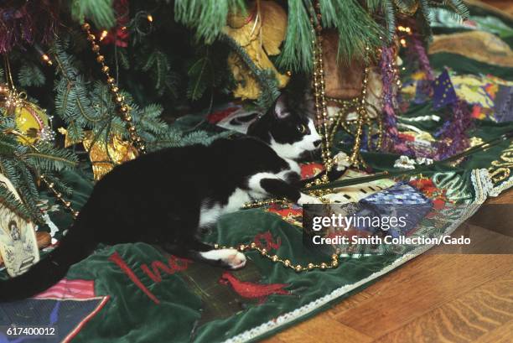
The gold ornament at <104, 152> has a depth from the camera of 5.2 feet.
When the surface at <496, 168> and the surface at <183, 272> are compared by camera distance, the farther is the surface at <496, 168>.
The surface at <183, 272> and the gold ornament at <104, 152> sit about 1.0 feet from each other.
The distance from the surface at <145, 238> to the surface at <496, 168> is 2.1 feet.
